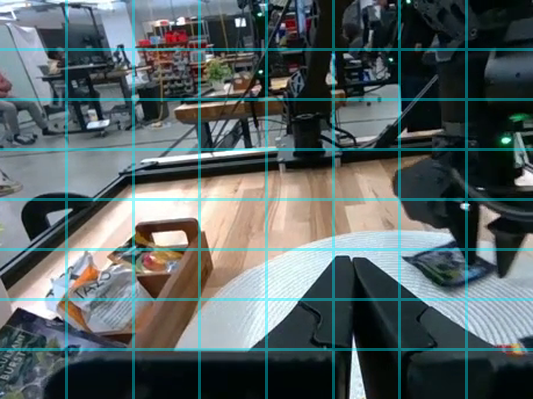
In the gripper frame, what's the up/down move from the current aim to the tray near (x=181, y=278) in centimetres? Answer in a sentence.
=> Move 11.7 cm down.
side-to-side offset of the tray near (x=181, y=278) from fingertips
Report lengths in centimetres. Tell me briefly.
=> 13.9 cm left, roughly.
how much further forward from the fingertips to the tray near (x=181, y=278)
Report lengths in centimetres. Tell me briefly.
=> 20.1 cm more.
